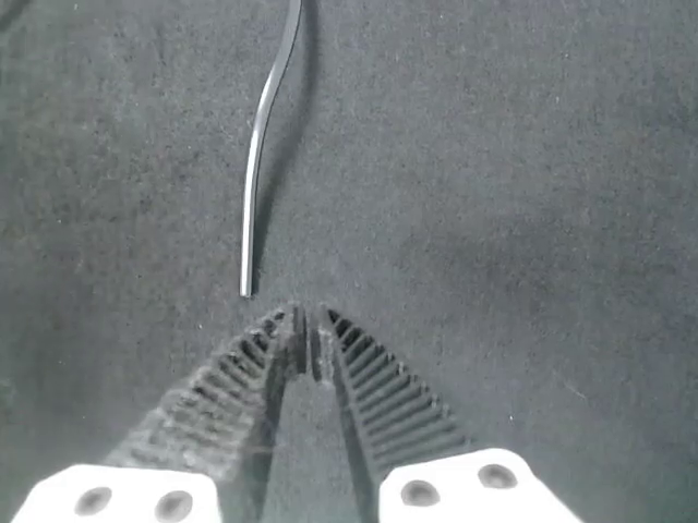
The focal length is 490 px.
More than 10 cm between the camera and the spot at pixel 549,219? True or false?
Answer: True.
Depth-wise, which is further back, the spot at pixel 483,86 or the spot at pixel 85,475?
Answer: It's the spot at pixel 483,86.
Tell me the distance from the viewpoint to the spot at pixel 98,306. (in centimeters)
Answer: 19.3 cm from the camera.
